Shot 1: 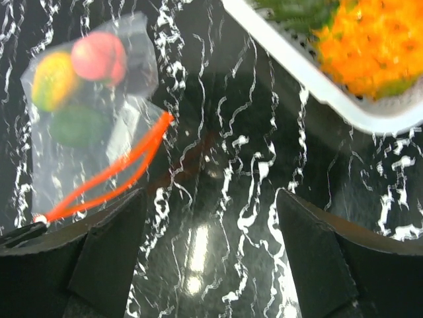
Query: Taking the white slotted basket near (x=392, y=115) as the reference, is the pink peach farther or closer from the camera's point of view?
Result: Farther
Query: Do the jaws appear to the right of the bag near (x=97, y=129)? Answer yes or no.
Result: Yes
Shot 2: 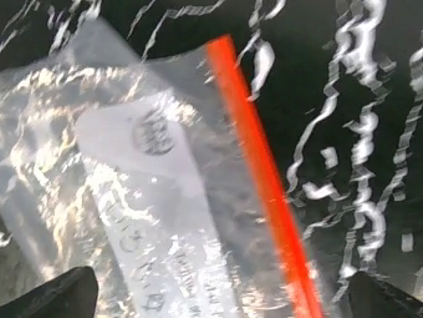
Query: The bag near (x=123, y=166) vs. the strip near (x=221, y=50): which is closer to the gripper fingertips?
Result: The bag
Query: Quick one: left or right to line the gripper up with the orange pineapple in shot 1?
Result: Right
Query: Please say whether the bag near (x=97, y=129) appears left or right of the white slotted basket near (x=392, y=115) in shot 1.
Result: Left
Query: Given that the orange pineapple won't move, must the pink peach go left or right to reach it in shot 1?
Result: Right
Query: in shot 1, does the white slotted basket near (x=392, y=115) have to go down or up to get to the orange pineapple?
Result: Up
